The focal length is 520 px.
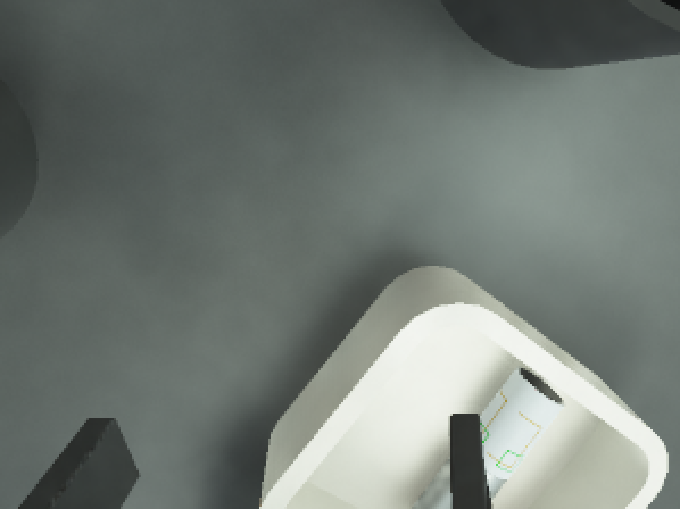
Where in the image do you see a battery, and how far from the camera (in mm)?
(501, 446), 177 mm

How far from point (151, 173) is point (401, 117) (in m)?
0.079

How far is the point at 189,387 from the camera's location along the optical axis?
0.628 feet

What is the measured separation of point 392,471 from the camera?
0.201m

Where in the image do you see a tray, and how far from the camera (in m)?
[410,448], 0.199 m

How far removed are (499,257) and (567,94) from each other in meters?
0.061

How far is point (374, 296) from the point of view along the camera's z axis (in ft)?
0.604

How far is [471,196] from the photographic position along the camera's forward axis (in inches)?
6.89

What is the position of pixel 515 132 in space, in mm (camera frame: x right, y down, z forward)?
(60, -41, 169)

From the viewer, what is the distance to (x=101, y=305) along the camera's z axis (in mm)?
182

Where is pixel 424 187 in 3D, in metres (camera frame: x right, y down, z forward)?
(0.029, -0.023, 0.174)

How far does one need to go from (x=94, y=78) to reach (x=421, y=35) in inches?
3.81

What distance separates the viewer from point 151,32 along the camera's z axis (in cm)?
15.9

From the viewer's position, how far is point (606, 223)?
0.179m

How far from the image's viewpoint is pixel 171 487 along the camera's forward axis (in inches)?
7.96
